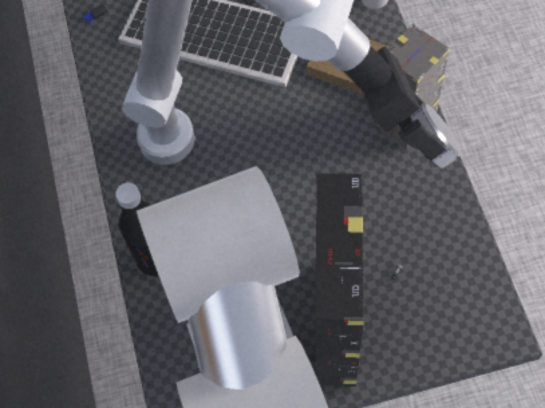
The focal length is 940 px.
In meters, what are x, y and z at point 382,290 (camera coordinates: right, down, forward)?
(0.160, 0.127, 1.391)

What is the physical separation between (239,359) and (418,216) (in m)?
0.676

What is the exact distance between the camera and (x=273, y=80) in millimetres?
1535

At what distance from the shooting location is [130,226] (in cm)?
127.3

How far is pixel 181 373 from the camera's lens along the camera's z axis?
1354 millimetres

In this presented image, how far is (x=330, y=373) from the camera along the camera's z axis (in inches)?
50.27

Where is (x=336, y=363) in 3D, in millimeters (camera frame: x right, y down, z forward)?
(82, 204, 1226)

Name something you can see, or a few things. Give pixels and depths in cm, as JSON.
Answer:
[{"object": "keyboard", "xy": [225, 38], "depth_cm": 157.0}]

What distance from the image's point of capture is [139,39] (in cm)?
157.9

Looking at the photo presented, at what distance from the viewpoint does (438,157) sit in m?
1.222

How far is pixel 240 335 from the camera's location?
820mm

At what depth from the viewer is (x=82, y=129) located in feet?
7.702
